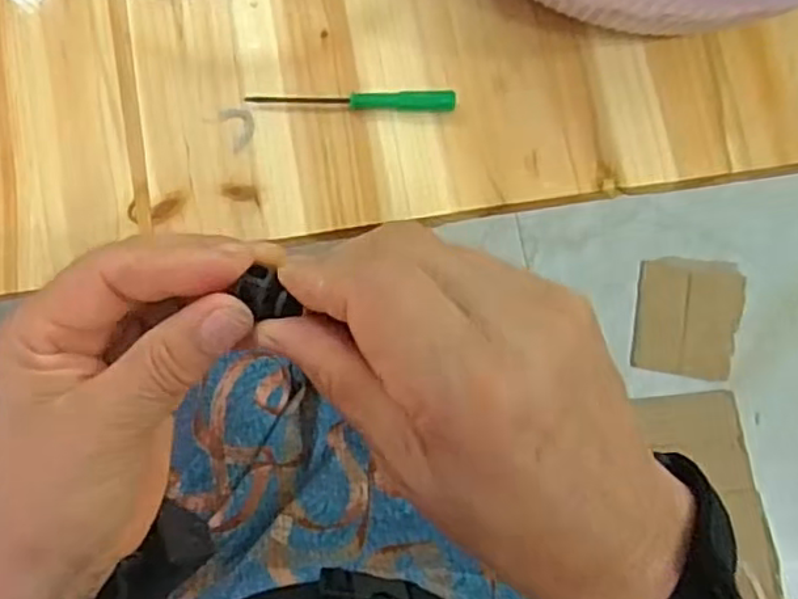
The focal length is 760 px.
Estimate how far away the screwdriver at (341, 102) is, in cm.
36.5
